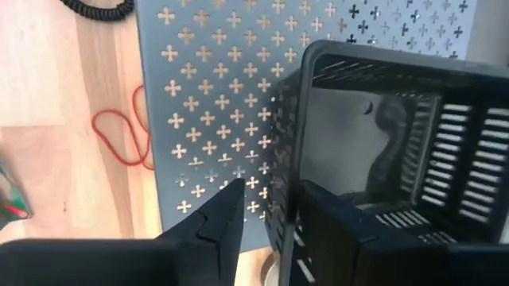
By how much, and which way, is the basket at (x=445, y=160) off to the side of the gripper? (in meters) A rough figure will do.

Around 0.12 meters right.

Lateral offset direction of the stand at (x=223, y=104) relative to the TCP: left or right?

Hmm, left.

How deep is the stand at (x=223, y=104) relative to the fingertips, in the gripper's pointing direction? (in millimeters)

36 millimeters from the fingertips.

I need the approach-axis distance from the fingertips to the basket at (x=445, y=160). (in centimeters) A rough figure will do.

Approx. 6 centimeters.

